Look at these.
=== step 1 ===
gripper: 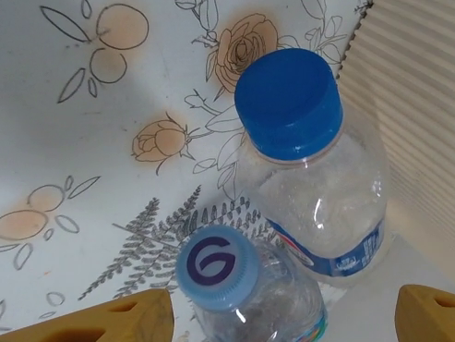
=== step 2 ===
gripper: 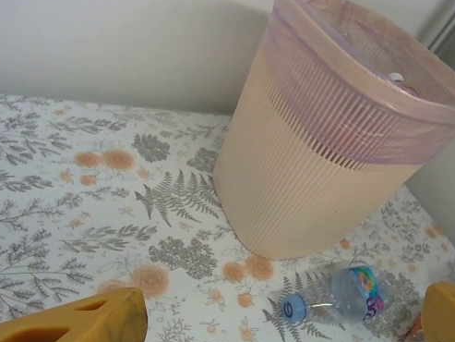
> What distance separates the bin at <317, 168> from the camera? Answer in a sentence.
Its depth is about 39.6 centimeters.
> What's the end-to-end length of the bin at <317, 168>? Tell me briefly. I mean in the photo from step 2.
Roughly 37.0 centimeters at its longest.
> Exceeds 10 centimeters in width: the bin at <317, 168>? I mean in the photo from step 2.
yes
